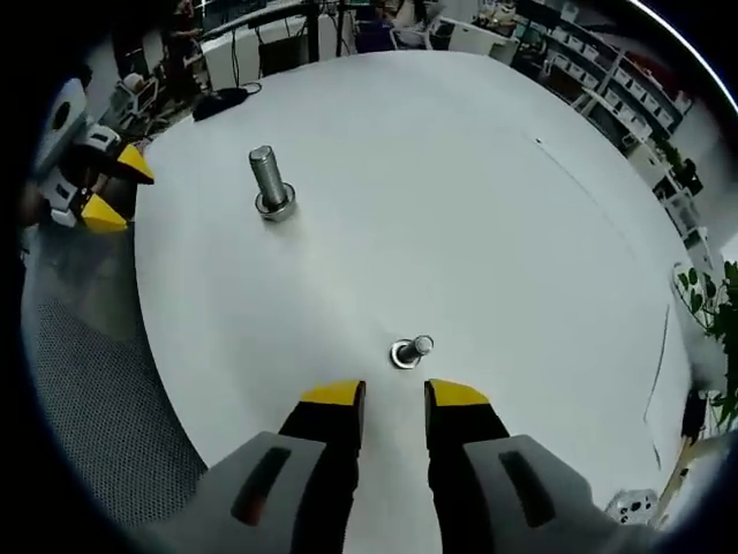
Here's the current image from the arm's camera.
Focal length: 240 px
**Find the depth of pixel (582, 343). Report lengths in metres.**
0.175 metres

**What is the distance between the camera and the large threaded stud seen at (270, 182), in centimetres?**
16.3 centimetres

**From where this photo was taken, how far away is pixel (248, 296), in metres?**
0.170 metres

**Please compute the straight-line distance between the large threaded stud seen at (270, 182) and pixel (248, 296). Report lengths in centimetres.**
8.9 centimetres

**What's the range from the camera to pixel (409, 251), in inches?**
7.8 inches

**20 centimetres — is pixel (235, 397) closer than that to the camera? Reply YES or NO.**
YES

